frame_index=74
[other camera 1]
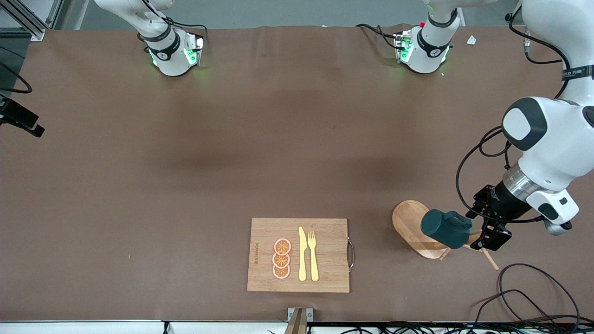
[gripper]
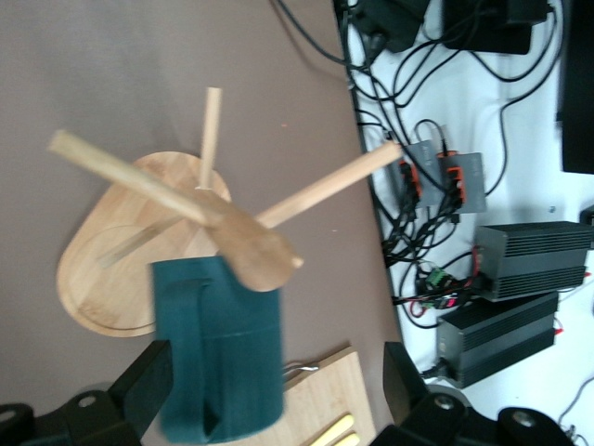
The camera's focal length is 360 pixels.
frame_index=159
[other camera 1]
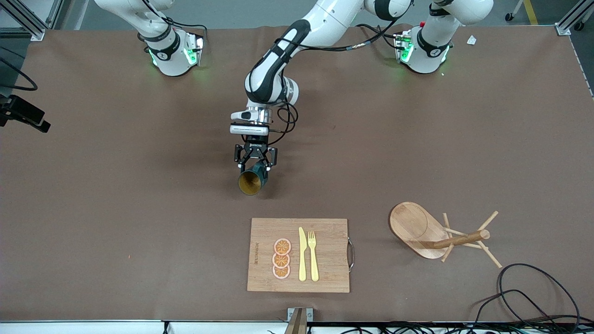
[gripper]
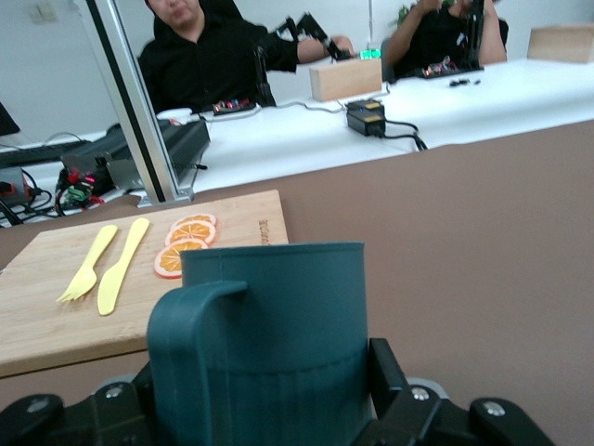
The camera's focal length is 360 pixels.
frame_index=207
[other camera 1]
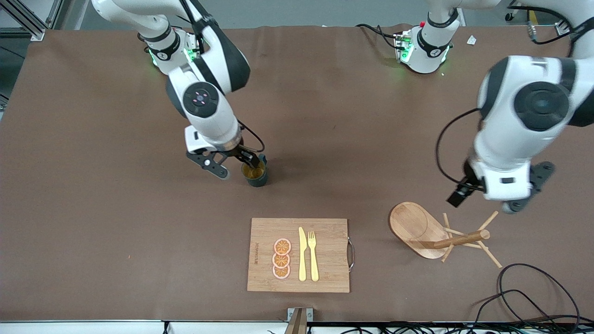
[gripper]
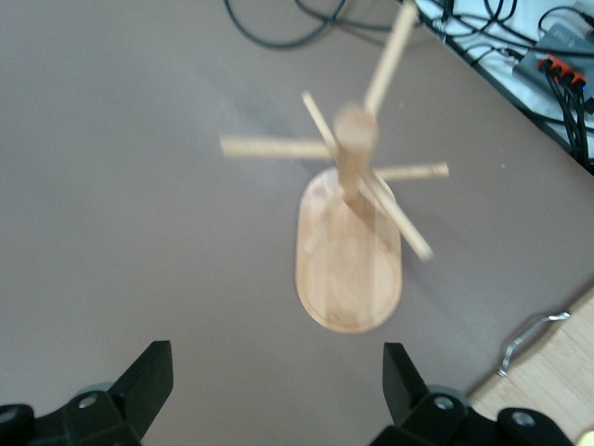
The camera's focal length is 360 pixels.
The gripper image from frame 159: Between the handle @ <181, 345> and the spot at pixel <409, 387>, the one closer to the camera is the handle @ <181, 345>.
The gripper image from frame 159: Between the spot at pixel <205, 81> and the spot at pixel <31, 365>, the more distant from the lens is the spot at pixel <205, 81>.
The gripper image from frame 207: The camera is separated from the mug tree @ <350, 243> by 48.1 cm.
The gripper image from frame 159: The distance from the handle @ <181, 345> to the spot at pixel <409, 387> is 7.2 cm.
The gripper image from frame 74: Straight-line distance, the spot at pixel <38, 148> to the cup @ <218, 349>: 30.7 cm.
